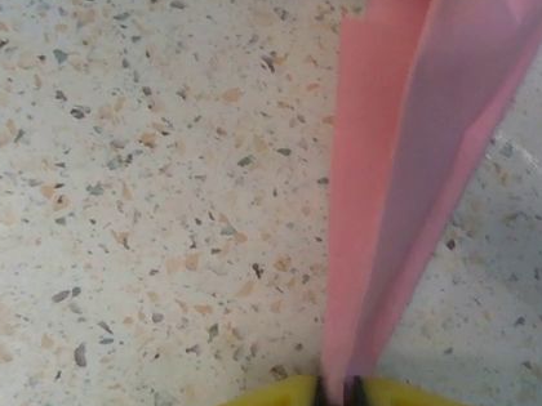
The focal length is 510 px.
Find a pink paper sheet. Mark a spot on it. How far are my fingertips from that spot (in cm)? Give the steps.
Where the fingertips would meet: pixel (339, 402), depth ≈ 9.3 cm
Pink paper sheet: pixel (438, 56), depth ≈ 11.3 cm
Forward = object depth − fingertip depth = 11.3 − 9.3 = 2.0 cm
Right of the fingertips ≈ 2.2 cm
Down from the fingertips ≈ -7.0 cm
Straight-line distance = √(forward² + right² + down²) = √(2.0² + 2.2² + (-7.0)²) = 7.6 cm
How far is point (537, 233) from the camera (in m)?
0.111
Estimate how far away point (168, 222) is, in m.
0.099
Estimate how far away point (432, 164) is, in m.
0.110
